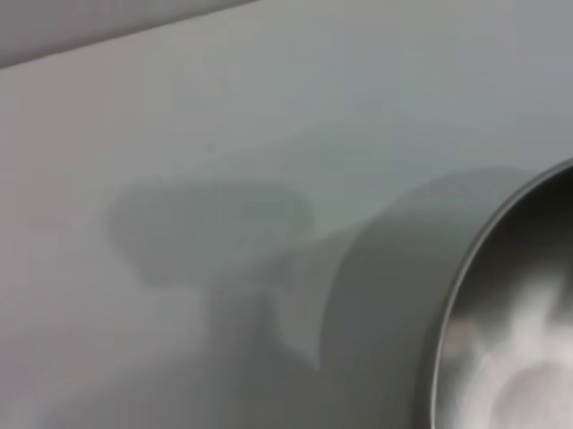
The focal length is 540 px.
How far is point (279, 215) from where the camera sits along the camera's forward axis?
292 mm

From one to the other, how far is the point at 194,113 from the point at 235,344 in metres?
0.137

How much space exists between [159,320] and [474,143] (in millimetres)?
198

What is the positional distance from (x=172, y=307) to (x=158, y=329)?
0.50 inches

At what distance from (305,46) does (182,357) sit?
19.8 cm

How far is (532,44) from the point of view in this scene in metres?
0.350

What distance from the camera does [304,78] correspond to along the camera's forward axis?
0.327 metres

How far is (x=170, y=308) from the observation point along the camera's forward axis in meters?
0.273

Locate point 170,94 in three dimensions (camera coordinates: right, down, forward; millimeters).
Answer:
(-65, -73, 323)

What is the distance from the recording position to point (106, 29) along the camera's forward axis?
0.337 m

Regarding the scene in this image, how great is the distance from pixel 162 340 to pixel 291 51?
18.8cm

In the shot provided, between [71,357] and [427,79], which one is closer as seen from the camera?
[71,357]

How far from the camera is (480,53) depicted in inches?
13.46

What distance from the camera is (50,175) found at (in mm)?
299

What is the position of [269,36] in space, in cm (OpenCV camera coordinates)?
(-0.7, -11.2, 33.9)

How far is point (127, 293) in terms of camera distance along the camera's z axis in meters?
0.275

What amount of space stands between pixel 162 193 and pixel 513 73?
0.223m

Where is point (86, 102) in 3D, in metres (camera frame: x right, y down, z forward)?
(-0.112, -0.067, 0.318)

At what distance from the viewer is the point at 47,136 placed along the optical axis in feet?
1.012
